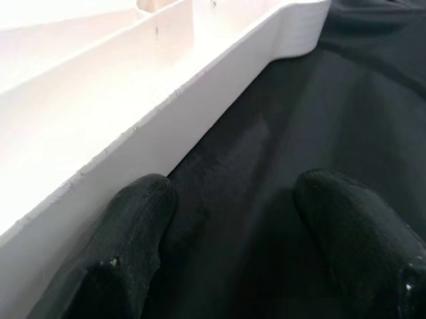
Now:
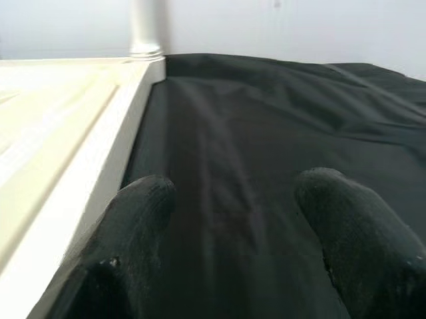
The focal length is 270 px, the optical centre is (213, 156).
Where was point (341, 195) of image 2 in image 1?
on the gripper
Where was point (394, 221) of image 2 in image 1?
on the gripper
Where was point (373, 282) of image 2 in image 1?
on the gripper
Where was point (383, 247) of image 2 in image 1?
on the gripper
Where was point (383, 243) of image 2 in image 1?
on the gripper
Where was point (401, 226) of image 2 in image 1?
on the gripper
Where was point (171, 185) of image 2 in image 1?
on the gripper
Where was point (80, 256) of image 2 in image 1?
on the gripper
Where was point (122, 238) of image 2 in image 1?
on the gripper
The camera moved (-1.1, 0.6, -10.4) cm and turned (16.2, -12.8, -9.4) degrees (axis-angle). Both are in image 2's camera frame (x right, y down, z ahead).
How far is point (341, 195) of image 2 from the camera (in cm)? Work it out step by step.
Match in image 1: it moves with the camera, so can't triangulate
Depth: about 7.8 cm
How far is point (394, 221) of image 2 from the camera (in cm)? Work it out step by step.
Match in image 1: it moves with the camera, so can't triangulate
Depth: about 6.5 cm
